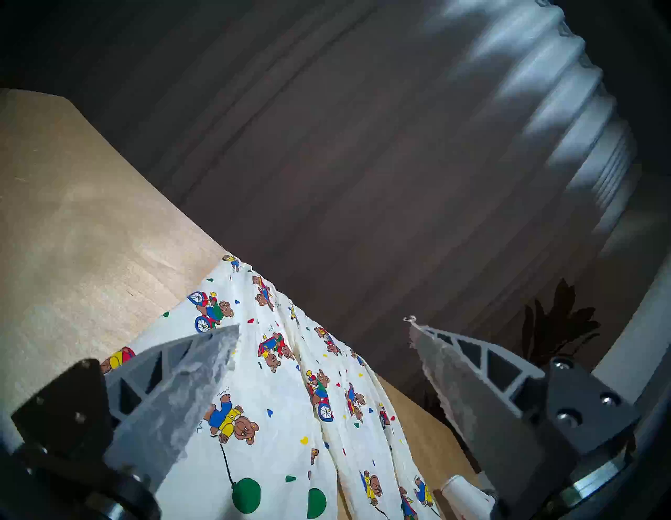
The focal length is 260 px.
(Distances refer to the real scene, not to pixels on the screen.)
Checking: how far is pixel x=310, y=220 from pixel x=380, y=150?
41.1 centimetres.

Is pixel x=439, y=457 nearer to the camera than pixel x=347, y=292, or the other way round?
Pixel x=439, y=457.

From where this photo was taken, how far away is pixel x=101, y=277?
19.7 centimetres.

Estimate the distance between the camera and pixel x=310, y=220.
107.5 centimetres.

